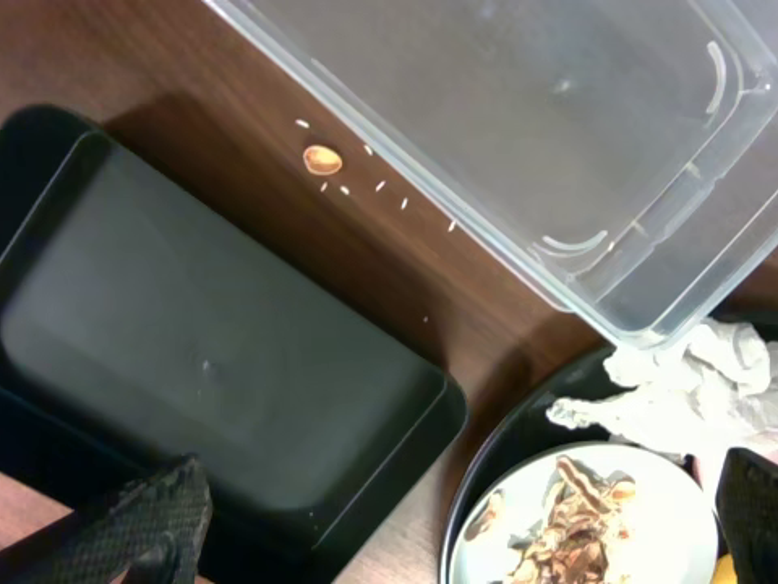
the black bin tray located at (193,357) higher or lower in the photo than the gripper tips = Higher.
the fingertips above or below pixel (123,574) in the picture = Above.
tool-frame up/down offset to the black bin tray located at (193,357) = 102 millimeters down.
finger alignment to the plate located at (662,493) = 132 millimeters to the right / 209 millimeters down.
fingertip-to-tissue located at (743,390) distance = 277 millimeters.
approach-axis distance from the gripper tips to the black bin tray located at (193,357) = 196 millimeters.
